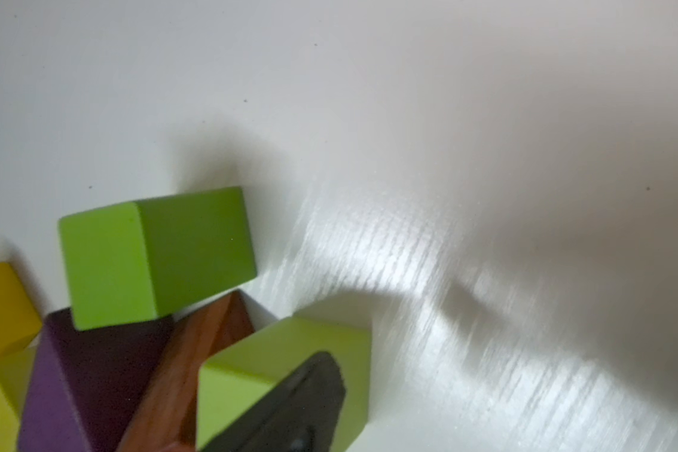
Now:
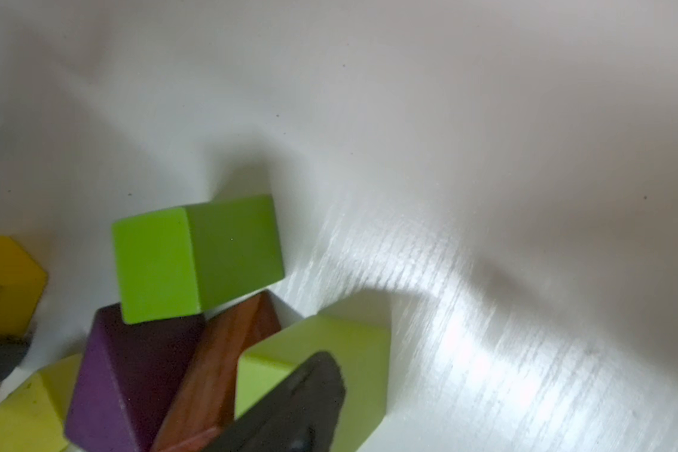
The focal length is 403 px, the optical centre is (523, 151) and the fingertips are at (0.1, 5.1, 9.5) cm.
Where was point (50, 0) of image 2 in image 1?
out of view
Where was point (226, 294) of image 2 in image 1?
[194, 295]
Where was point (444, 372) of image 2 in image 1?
[429, 378]
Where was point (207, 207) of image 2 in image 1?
[164, 202]
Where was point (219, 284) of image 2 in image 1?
[184, 284]
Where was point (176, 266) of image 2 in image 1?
[132, 266]
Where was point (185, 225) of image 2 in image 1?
[137, 221]
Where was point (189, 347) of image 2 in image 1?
[155, 352]
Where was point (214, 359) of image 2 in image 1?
[180, 365]
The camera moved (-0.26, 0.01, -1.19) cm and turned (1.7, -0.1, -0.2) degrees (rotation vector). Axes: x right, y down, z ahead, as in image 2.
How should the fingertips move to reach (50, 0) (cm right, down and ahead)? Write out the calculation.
Match in image 1: out of view, so can't triangulate
Depth ≈ 16.0 cm
Right of the camera ≈ -18.9 cm
Down from the camera ≈ -5.6 cm
Offset = (right, down, depth) − fingertips = (-18.9, -5.6, 16.0) − (0.1, 5.1, 9.5) = (-19.0, -10.7, 6.5) cm
Between the fingers? no
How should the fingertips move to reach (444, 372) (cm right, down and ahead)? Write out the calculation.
Match in image 1: (429, 378)
Lens distortion: small
With the camera's turn undone = (429, 378) rotated by (-1.7, 0.1, 0.2) degrees = (427, 394)
Disparity in y = 394 − 372 = 22 px
Pixels from centre = 394 − 151 = 243 px
Depth = (focal length × move down − pixels from centre × move ahead) ÷ disparity = (403 × 0.01 − 243 × (-1.19)) ÷ 22 = (4.03 − (-289.17)) ÷ 22 = 293.2 ÷ 22 = 13.3 cm
Right of the camera ≈ -2.6 cm
Down from the camera ≈ 6.8 cm
Offset = (right, down, depth) − fingertips = (-2.6, 6.8, 13.3) − (0.1, 5.1, 9.5) = (-2.7, 1.7, 3.8) cm
Between the fingers? no
